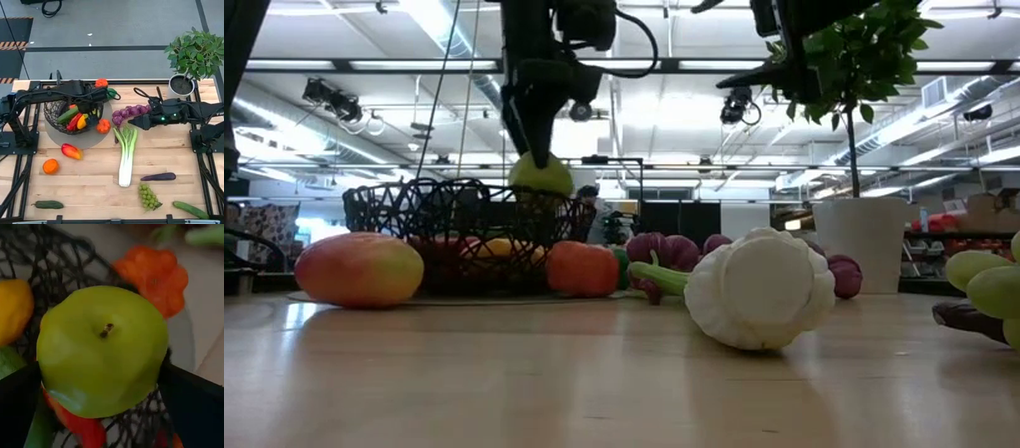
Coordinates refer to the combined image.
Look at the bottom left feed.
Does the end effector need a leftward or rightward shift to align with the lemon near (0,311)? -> left
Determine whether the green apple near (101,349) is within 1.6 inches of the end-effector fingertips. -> yep
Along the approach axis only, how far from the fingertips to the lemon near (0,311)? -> 10.0 centimeters
